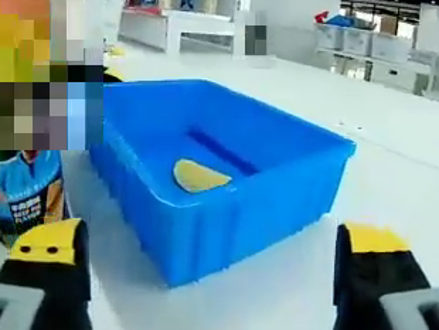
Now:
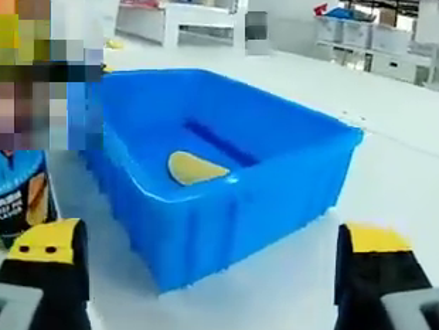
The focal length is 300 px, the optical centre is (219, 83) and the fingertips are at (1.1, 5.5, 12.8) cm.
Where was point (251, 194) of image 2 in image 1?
[251, 201]
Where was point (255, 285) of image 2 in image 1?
[256, 283]
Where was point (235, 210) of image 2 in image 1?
[237, 215]
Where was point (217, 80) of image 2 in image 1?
[219, 91]
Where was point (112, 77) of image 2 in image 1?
[120, 87]
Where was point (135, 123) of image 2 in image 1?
[142, 131]
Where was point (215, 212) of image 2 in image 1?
[218, 216]
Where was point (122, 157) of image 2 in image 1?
[133, 165]
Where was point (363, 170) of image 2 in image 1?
[357, 179]
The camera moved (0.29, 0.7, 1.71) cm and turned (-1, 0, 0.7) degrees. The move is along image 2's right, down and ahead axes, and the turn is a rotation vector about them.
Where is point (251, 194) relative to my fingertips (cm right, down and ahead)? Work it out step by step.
In image 1: (251, 201)
Lens distortion: small
Corrected for the turn = (251, 201) rotated by (1, 0, -0.7) degrees = (252, 195)
Parallax in x = 252 - 251 = 1 px, too small to triangulate
Depth ~ 13.9 cm
Right of the camera ~ 1.5 cm
Down from the camera ~ 5.5 cm
Offset = (right, down, depth) - fingertips = (1.5, 5.5, 13.9) - (1.1, 5.5, 12.8) = (0.4, 0.0, 1.1) cm
Between the fingers? maybe
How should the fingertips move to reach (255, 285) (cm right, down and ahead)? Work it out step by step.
In image 1: (256, 283)
Lens distortion: too large to triangulate
Depth ~ 14.6 cm
Right of the camera ~ 2.1 cm
Down from the camera ~ 11.9 cm
Offset = (right, down, depth) - fingertips = (2.1, 11.9, 14.6) - (1.1, 5.5, 12.8) = (1.0, 6.4, 1.8) cm
Between the fingers? no
